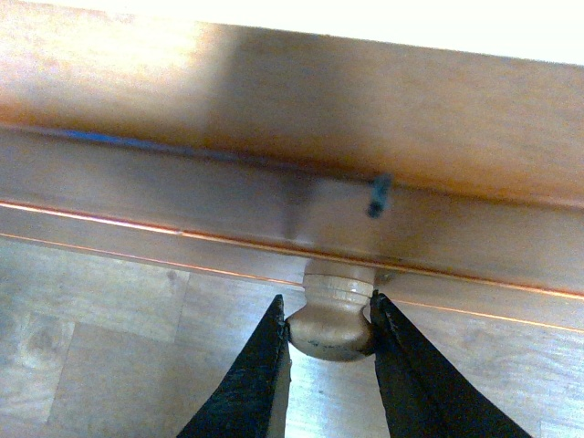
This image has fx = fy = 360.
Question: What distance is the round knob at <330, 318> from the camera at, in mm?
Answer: 84

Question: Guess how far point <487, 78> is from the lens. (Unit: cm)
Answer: 3.4

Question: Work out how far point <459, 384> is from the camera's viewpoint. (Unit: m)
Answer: 0.067

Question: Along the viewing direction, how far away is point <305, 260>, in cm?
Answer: 8.5

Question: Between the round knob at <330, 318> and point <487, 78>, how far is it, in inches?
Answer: 2.4

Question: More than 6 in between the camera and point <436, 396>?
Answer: no

